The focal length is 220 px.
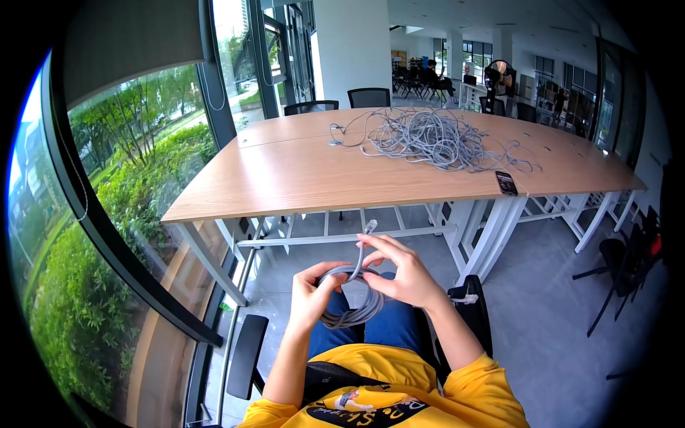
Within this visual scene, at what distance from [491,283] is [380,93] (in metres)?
2.15

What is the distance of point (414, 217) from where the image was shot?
6.595ft

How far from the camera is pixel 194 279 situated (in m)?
1.21

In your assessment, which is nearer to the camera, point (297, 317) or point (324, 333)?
point (297, 317)

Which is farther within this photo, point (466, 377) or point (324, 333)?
point (324, 333)

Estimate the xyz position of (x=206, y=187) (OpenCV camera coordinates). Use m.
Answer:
(-0.567, -0.114, 0.785)

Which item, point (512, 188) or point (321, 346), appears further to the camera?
point (512, 188)

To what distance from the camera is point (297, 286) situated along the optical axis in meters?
0.29

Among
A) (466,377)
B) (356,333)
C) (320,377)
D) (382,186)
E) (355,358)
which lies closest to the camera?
(466,377)

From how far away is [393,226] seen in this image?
1.88 metres

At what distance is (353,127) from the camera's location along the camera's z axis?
43.60 inches

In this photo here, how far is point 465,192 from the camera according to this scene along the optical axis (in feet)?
2.10

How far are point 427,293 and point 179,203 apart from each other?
0.91 metres

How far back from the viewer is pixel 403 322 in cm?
53.9

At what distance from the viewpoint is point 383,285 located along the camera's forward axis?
0.897 feet

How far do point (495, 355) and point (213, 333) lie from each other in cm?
153.5

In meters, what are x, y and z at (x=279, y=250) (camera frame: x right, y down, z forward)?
(-0.510, 0.289, 1.686)

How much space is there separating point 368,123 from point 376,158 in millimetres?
279

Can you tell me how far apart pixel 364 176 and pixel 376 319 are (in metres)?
0.46

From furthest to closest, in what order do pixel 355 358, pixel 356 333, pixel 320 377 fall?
pixel 356 333, pixel 355 358, pixel 320 377

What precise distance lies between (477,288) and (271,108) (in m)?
2.61

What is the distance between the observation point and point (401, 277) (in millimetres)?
272

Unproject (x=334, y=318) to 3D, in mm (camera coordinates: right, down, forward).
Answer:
(-15, 175, 341)
